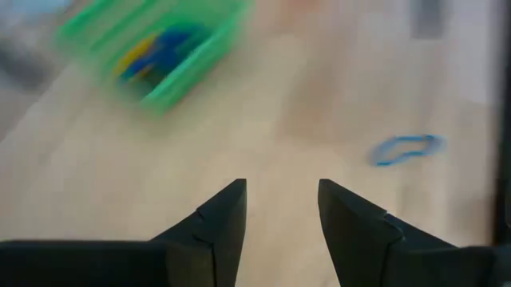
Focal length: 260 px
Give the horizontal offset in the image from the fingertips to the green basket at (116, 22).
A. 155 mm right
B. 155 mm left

B.

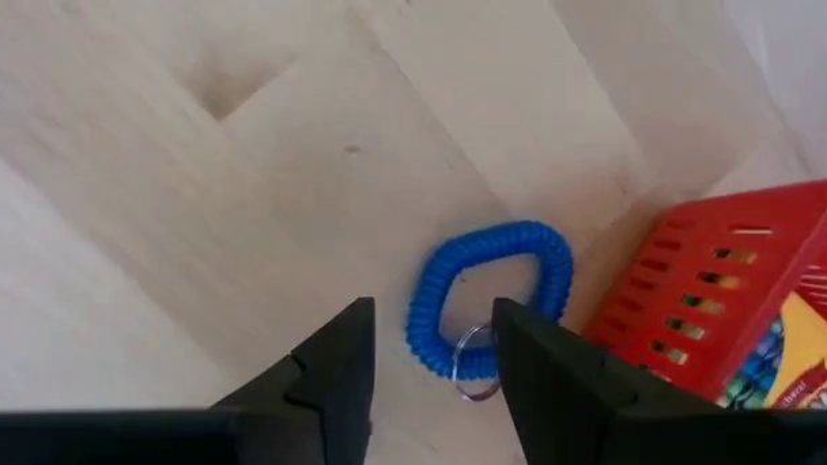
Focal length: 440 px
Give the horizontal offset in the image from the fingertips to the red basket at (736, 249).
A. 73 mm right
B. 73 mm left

A.

